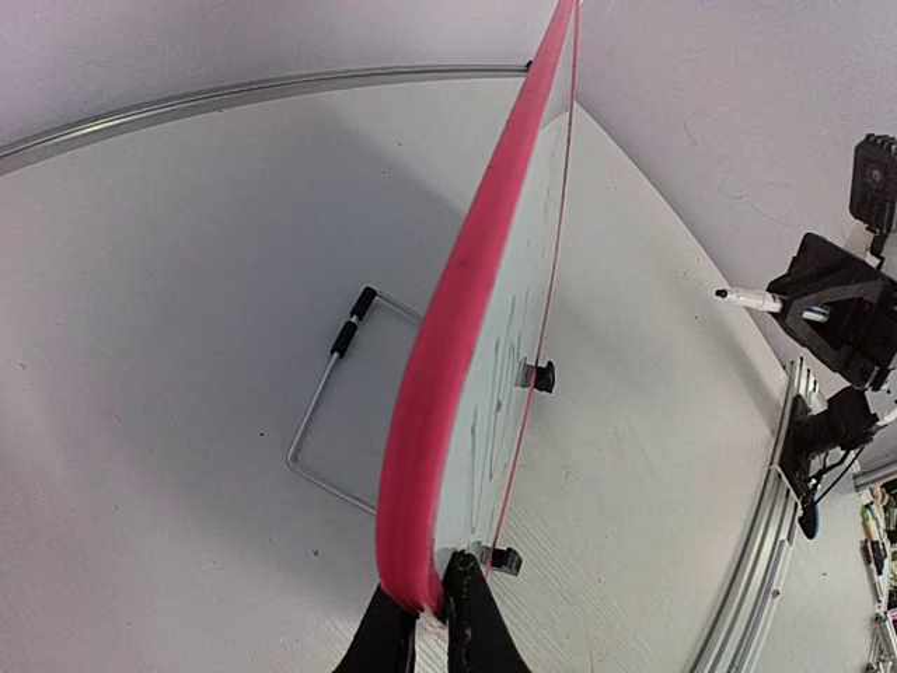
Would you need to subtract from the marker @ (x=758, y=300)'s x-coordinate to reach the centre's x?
Yes.
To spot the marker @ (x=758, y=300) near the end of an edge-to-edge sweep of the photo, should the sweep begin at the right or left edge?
Left.
